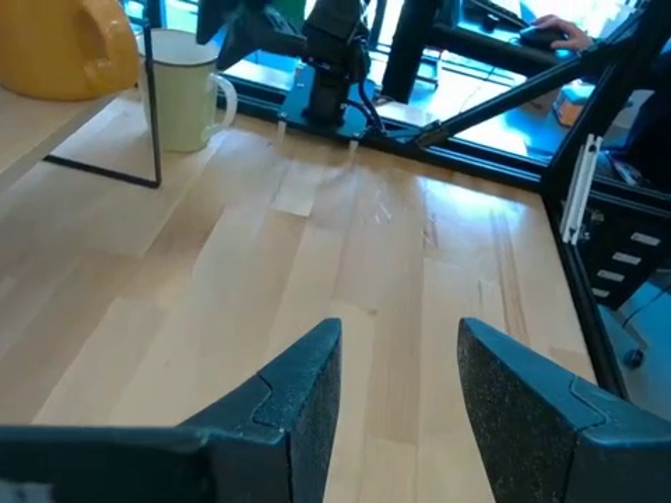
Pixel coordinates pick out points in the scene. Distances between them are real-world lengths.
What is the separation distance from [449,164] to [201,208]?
375mm

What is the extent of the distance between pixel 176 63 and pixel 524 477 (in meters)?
0.529

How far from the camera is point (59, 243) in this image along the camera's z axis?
44.8 centimetres

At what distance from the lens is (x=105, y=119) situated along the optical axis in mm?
609

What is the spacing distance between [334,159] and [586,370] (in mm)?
415

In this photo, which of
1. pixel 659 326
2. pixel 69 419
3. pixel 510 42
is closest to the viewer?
pixel 69 419

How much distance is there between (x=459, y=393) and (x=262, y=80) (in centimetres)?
56.5

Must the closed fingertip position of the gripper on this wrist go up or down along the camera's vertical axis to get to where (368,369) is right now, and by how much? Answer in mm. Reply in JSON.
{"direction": "down", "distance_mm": 88}

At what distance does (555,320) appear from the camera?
50.5 centimetres

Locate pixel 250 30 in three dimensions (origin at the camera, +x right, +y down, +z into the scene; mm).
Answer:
(-81, -213, 439)

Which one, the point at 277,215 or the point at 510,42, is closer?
the point at 277,215

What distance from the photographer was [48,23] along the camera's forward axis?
316 mm

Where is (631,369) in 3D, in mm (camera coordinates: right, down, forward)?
(1085, 434, 1595)

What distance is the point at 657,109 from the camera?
1.241 m

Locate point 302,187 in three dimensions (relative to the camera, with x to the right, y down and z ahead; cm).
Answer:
(-4.2, -8.2, 58.6)

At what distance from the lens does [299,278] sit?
47.5 cm

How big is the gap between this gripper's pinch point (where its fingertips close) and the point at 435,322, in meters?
0.374

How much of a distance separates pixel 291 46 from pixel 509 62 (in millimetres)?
758

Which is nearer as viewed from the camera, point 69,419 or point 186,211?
point 69,419

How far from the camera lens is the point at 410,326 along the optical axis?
1.499ft

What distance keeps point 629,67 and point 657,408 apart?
56.01 inches

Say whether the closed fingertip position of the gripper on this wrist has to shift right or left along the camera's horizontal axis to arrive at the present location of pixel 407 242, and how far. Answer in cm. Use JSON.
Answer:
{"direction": "right", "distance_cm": 7.3}

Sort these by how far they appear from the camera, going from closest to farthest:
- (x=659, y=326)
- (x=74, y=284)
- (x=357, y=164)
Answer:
(x=74, y=284) → (x=357, y=164) → (x=659, y=326)

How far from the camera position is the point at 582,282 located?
0.556 m

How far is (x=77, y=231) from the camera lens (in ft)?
1.522

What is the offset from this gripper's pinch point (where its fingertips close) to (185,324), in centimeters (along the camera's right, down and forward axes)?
(-14.9, 4.6, 30.1)

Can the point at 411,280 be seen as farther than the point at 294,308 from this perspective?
Yes
